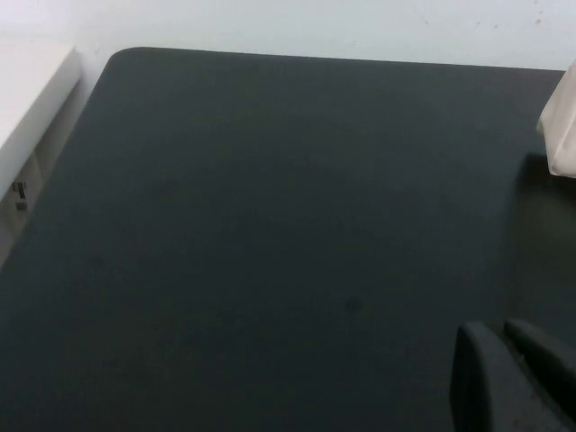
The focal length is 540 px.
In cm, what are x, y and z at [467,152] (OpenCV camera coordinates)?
(14.8, -6.1, 44.5)

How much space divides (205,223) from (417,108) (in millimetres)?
246

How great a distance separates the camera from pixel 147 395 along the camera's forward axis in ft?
0.837

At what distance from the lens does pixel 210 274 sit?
12.43 inches

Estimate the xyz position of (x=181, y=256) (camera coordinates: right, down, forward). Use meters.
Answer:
(-0.061, 0.017, 0.323)

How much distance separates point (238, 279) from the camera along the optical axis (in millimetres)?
314

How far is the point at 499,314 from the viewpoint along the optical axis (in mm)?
315

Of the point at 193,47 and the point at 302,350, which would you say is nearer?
the point at 302,350

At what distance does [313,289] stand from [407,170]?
15.0 cm

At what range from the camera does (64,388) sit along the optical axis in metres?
0.254

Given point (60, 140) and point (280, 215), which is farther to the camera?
point (60, 140)

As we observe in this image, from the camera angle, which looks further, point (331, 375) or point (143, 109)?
point (143, 109)

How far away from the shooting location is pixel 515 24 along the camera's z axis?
1.817 feet

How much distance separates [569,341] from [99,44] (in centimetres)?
48.8

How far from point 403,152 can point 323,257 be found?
145 millimetres

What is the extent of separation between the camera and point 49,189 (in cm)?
35.9

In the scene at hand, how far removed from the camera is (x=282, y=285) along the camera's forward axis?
0.314 metres
